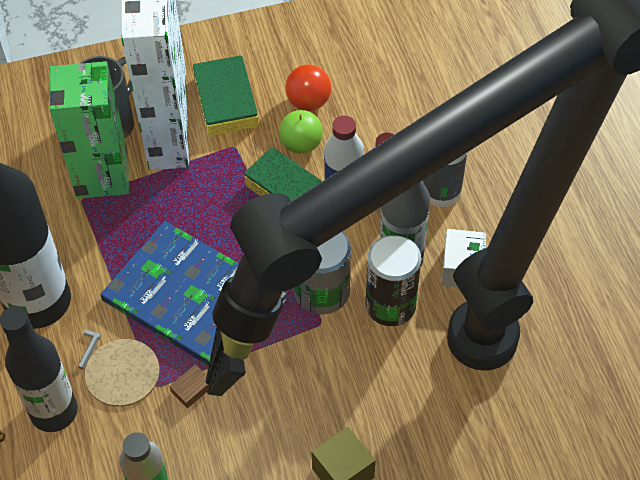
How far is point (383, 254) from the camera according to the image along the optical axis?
152.2 centimetres

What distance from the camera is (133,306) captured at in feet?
5.267

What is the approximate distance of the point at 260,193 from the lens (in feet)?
5.614

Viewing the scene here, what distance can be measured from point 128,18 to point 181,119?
0.582ft

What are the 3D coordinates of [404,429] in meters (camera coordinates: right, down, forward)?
(0.104, 0.233, 1.526)

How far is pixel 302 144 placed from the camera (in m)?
1.723

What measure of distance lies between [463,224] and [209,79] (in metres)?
0.427

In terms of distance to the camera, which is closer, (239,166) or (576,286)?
(576,286)

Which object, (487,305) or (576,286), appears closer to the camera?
(487,305)

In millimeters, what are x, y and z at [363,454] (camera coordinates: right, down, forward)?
(51, 251, 1451)

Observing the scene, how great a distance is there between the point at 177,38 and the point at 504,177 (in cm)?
49.3

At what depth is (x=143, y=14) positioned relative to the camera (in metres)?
1.538

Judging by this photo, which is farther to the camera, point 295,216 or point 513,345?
point 513,345

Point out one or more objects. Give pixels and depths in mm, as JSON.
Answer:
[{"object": "hex key", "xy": [90, 347], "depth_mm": 1584}, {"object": "book", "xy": [174, 289], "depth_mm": 1619}]

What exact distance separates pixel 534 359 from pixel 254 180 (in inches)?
17.60

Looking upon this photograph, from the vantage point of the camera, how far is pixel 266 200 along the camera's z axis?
48.80 inches

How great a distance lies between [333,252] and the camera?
1537 millimetres

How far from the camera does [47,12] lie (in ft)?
10.201
